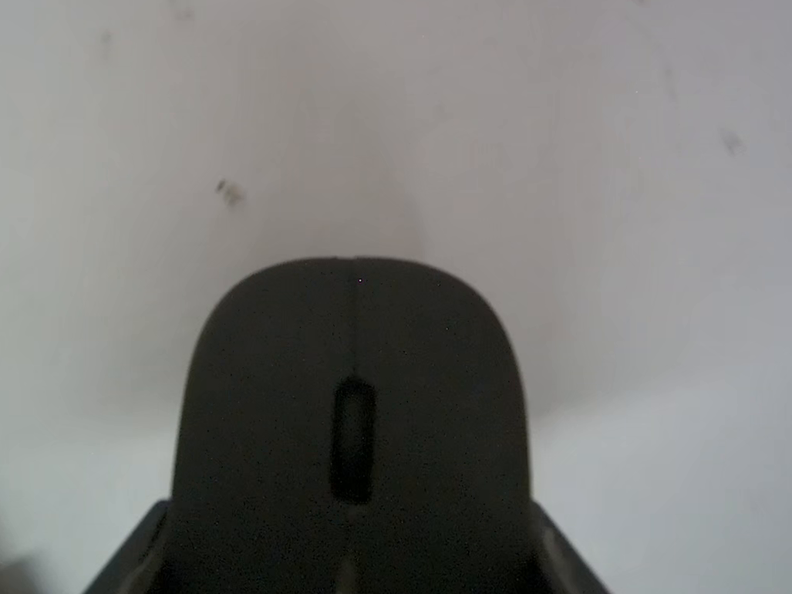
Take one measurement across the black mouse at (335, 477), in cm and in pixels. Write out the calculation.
Real size ≈ 5.3 cm
Edge pixels: (173, 477), (528, 477)
Apparent size = 528 - 173 = 355 px
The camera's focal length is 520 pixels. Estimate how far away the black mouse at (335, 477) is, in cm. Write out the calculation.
Distance from the camera = focal length * real size / apparent size = 520 * 5.3 / 355 = 7.8 cm
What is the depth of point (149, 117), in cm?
10.9
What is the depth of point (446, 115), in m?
0.108
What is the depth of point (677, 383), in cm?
11.1
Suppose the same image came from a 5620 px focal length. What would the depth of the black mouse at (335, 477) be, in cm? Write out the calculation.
Distance from the camera = focal length * real size / apparent size = 5620 * 5.3 / 355 = 83.9 cm
